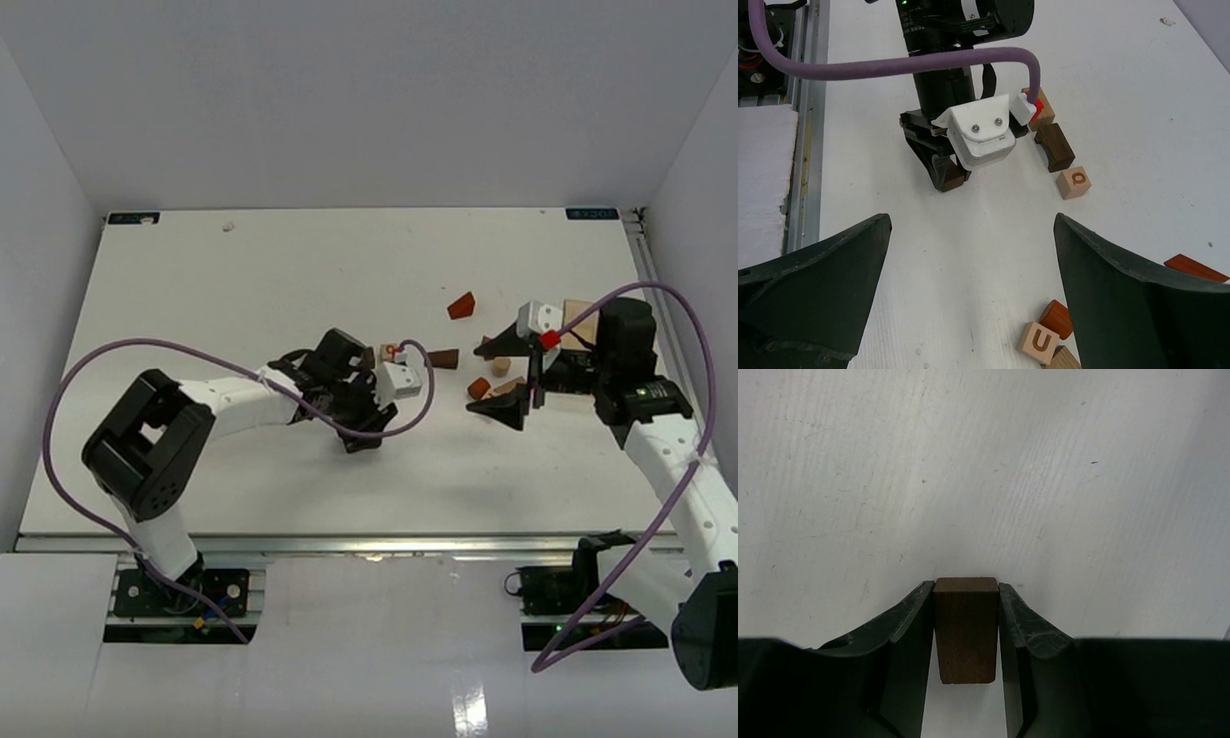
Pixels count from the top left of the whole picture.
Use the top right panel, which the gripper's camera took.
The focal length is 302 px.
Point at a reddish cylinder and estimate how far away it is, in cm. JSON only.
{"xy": [1054, 318], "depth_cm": 30.4}
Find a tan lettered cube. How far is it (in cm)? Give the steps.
Pixel: (1074, 183)
Endpoints: (1058, 187), (1088, 178)
Apparent span = sqrt((1088 - 1058)**2 + (187 - 178)**2) = 31 px
True span ~ 4.0 cm
Depth = focal length * true span / apparent span = 302 * 4.0 / 31 = 39.0 cm
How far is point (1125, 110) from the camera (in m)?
0.485
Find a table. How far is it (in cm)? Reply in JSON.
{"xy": [961, 246], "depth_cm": 35.8}
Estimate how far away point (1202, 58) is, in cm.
56.2
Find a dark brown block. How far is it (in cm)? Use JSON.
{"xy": [1053, 147], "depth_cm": 40.1}
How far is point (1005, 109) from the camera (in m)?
0.230
